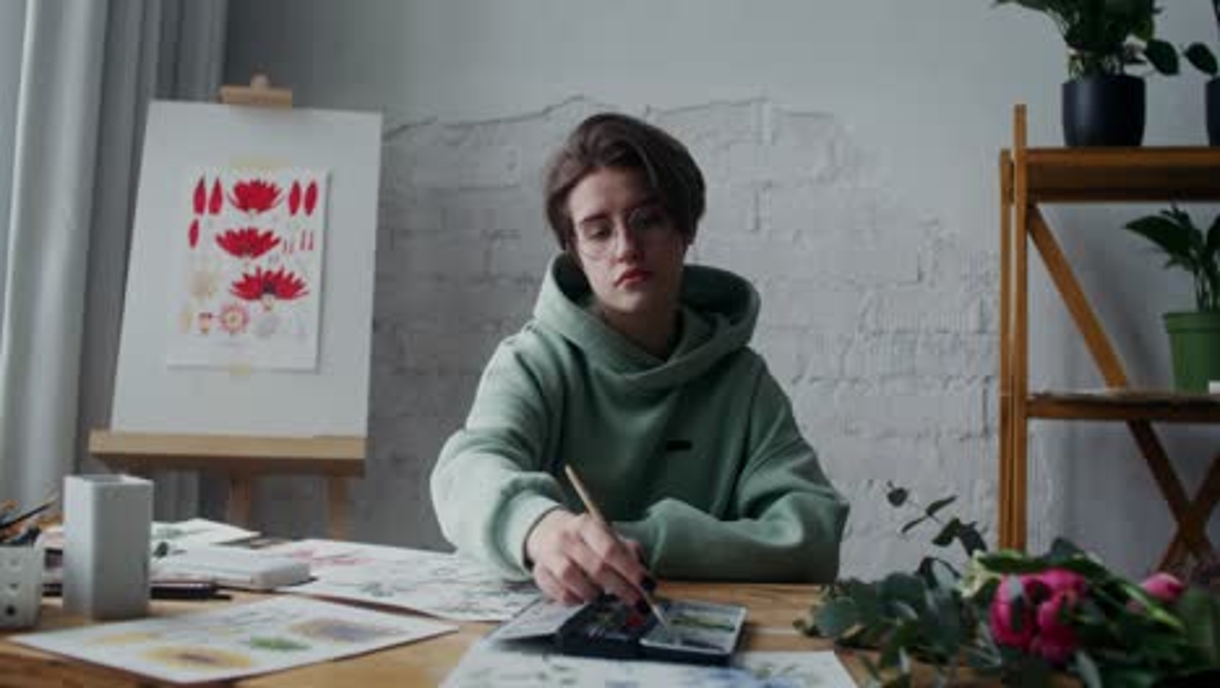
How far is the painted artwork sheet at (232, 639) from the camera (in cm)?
70.1
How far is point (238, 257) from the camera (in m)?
1.923
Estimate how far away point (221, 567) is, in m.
0.924
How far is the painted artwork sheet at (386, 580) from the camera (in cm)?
93.3
